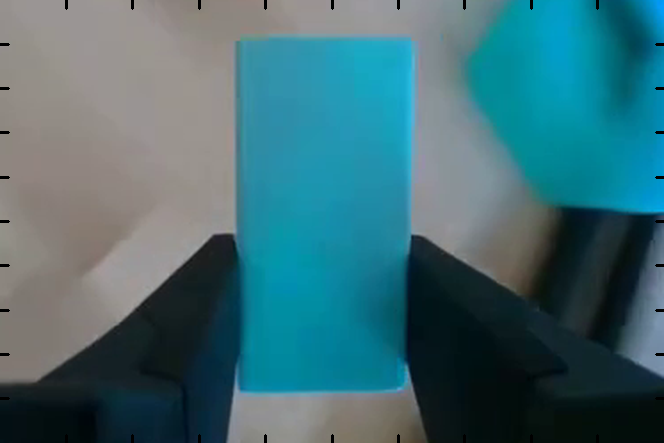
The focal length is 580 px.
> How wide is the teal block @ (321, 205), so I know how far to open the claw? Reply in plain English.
roughly 2.8 centimetres
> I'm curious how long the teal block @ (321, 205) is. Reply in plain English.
Roughly 5.8 centimetres.
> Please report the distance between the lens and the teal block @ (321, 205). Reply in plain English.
That's 9.4 centimetres.
